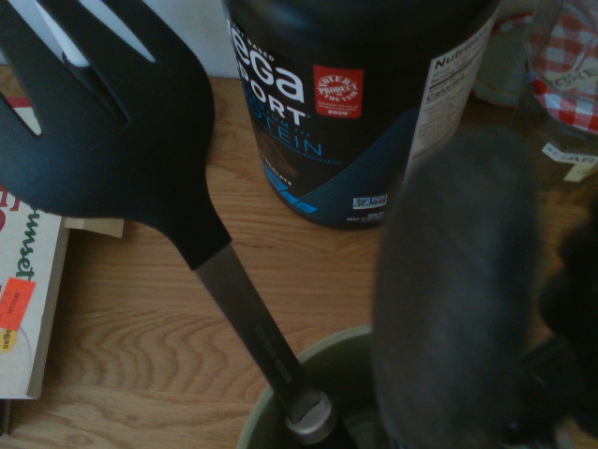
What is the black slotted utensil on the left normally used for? It is normally used for lifting, turning or serving food while cooking.
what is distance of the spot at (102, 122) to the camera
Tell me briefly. Roughly 0.150m from the viewpoint.
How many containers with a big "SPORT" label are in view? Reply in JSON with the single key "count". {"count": 1}
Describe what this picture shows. A wooden surface holds a dark tub of protein powder, a greenish round container with kitchen utensils sticking out of it, a book at the left edge and glass jars at the upper right, with a blurred dark object in the foreground.
